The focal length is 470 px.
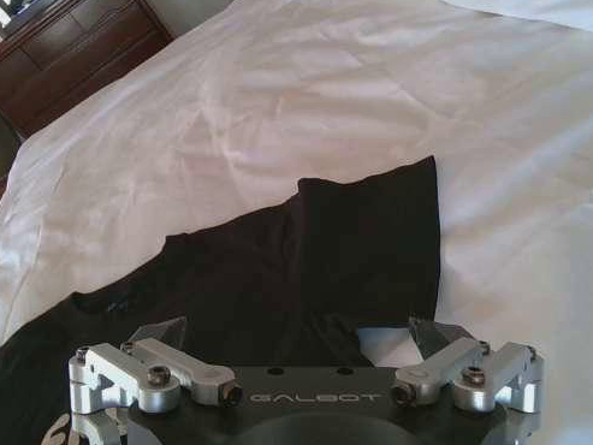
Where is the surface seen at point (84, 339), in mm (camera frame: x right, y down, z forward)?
(-254, 141, 553)

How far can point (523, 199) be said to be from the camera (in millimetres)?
376

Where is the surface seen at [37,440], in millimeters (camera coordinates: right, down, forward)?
(-255, 215, 451)

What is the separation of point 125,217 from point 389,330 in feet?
1.674

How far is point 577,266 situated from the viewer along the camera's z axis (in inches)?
12.53

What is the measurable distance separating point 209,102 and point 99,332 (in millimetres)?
490

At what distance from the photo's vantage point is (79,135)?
1225 millimetres

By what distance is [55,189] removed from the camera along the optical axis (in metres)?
1.004

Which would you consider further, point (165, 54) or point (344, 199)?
point (165, 54)

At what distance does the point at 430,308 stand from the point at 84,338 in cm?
41.2

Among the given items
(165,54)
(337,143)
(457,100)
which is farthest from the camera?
(165,54)

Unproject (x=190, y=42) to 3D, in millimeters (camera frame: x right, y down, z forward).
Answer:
(-314, -534, 1376)

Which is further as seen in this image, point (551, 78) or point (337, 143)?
point (337, 143)

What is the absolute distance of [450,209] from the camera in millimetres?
412

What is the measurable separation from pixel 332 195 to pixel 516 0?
0.320 meters

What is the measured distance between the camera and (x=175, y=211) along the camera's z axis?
26.77 inches

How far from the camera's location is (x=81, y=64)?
2816 mm

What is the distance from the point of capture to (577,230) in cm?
33.4

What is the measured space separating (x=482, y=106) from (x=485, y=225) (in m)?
0.171

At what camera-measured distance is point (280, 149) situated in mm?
659

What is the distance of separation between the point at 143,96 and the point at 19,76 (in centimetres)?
212.6

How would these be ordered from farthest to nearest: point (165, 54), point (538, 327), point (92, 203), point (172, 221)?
point (165, 54) → point (92, 203) → point (172, 221) → point (538, 327)

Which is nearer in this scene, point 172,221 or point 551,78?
point 551,78
